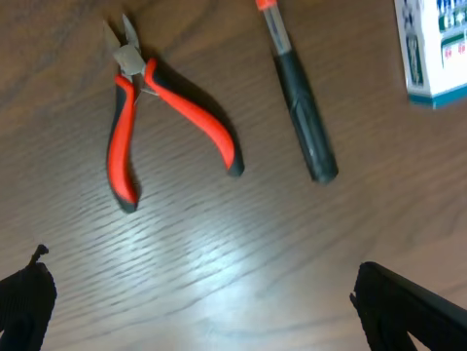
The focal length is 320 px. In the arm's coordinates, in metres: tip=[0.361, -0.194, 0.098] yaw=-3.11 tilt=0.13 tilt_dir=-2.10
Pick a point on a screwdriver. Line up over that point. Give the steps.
Screwdriver: at (317, 151)
Spot straight below the gripper: (190, 175)
Gap right in the picture ≈ 0.075 m
Gap up in the picture ≈ 0.018 m
Picture right, in the arm's axes = (cos(yaw), sin(yaw)) = (cos(-3.11), sin(-3.11)) = (-1.000, -0.032)
Picture up, in the arm's axes = (-sin(yaw), cos(yaw)) = (0.032, -1.000)
Move = gap right * picture right + gap up * picture up = 0.075 * (-1.000, -0.032) + 0.018 * (0.032, -1.000) = (-0.074, -0.020) m
Target = tip + move = (0.361, -0.194) + (-0.074, -0.020) = (0.287, -0.214) m
Length of the move = sqrt((-0.074)^2 + (-0.020)^2) = 0.077 m
Already lined up (within 0.02 m)? 0.077 >= 0.02, so no
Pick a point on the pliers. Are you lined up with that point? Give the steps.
Pliers: at (127, 54)
Spot straight below the gripper: (190, 175)
Gap right in the picture ≈ -0.032 m
Gap up in the picture ≈ 0.071 m
Picture right, in the arm's axes = (cos(yaw), sin(yaw)) = (cos(-3.11), sin(-3.11)) = (-1.000, -0.032)
Picture up, in the arm's axes = (-sin(yaw), cos(yaw)) = (0.032, -1.000)
Move = gap right * picture right + gap up * picture up = -0.032 * (-1.000, -0.032) + 0.071 * (0.032, -1.000) = (0.034, -0.070) m
Target = tip + move = (0.361, -0.194) + (0.034, -0.070) = (0.395, -0.264) m
Length of the move = sqrt(0.034^2 + (-0.070)^2) = 0.078 m
Lined up (within 0.02 m)? 0.078 >= 0.02, so no
